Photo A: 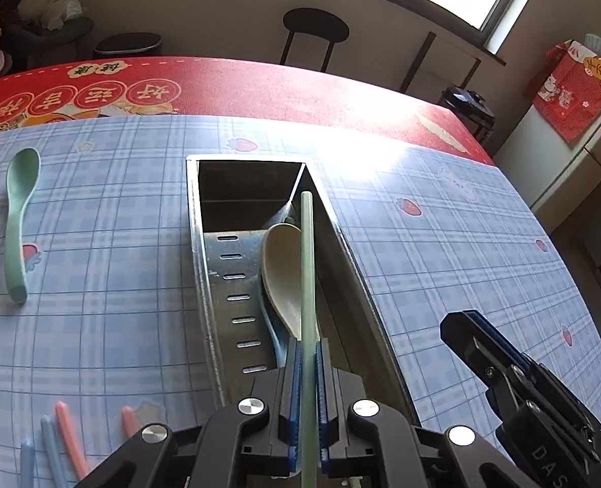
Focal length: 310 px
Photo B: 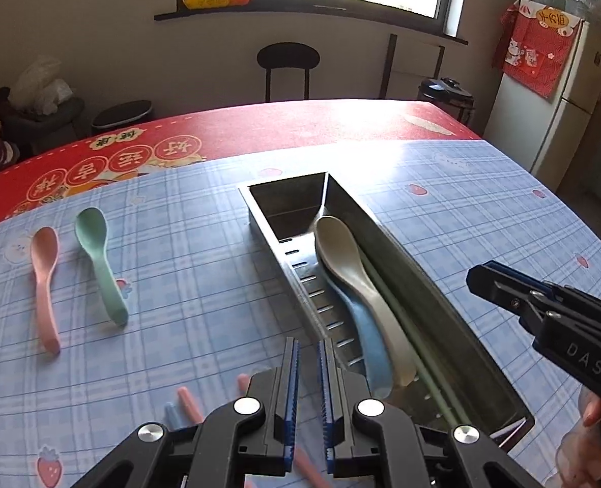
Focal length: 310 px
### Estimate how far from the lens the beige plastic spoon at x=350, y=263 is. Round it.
25 cm

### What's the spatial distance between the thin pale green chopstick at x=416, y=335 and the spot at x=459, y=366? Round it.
4 cm

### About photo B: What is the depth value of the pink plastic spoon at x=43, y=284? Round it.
21 cm

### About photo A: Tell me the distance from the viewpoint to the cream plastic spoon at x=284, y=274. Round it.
19 cm

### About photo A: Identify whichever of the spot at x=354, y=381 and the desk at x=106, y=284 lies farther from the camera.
The desk at x=106, y=284

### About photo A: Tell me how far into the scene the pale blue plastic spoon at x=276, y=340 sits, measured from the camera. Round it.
17 cm

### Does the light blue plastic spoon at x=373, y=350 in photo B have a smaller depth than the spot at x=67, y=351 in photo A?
No

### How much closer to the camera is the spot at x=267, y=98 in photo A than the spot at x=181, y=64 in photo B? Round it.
62 cm

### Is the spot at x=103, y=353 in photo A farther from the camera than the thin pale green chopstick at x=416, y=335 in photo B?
No

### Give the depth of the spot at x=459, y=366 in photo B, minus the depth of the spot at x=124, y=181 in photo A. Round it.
-4 cm

